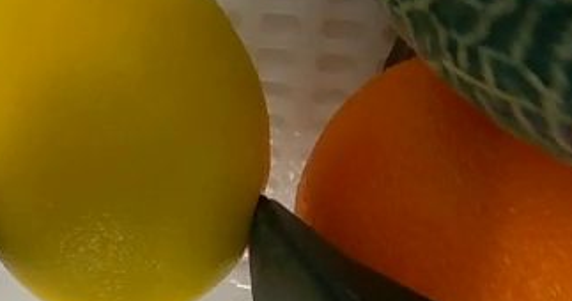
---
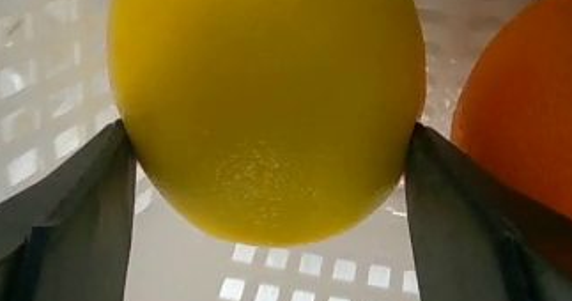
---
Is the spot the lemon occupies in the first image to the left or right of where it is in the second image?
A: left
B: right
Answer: A
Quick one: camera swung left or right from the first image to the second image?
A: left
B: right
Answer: A
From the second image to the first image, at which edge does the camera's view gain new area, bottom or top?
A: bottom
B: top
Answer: B
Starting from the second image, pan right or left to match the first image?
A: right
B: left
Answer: A
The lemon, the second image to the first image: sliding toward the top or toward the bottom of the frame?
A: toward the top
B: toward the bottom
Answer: B
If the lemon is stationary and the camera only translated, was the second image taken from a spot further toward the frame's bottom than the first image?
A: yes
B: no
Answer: A
